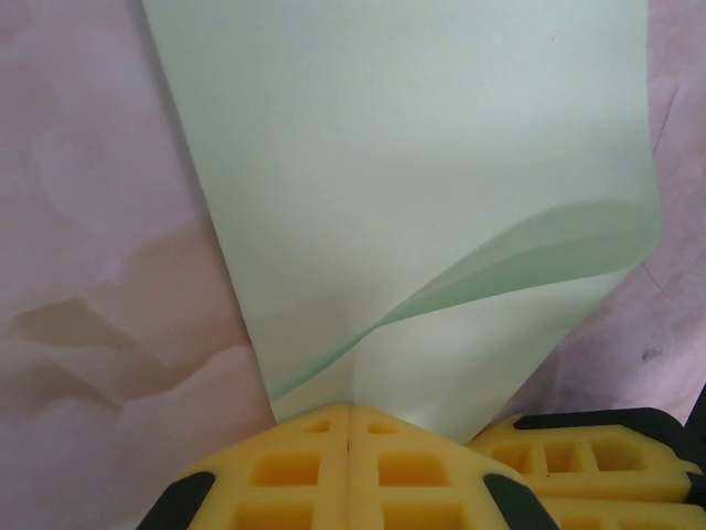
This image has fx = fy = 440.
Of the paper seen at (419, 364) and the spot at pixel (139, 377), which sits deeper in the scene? The paper seen at (419, 364).
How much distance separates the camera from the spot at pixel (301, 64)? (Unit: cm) About 6.5 cm.
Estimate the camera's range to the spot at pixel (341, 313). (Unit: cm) About 8.4 cm.
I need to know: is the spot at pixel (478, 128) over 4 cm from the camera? Yes.
